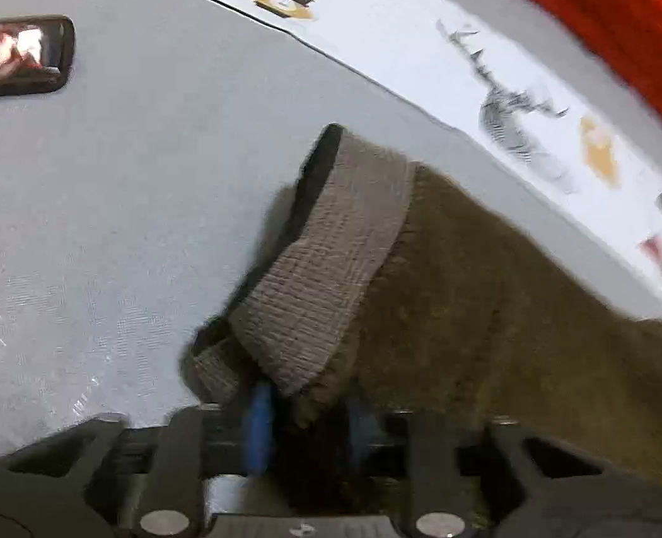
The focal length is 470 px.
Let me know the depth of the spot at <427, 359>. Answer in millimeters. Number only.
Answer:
182
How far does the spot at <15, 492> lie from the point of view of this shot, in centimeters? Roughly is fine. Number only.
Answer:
6
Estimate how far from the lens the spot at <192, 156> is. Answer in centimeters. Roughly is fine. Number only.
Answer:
25
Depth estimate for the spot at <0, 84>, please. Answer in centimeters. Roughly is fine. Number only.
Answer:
21
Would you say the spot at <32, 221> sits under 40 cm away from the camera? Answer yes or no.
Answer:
Yes.
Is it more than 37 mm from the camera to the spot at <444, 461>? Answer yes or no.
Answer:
Yes.
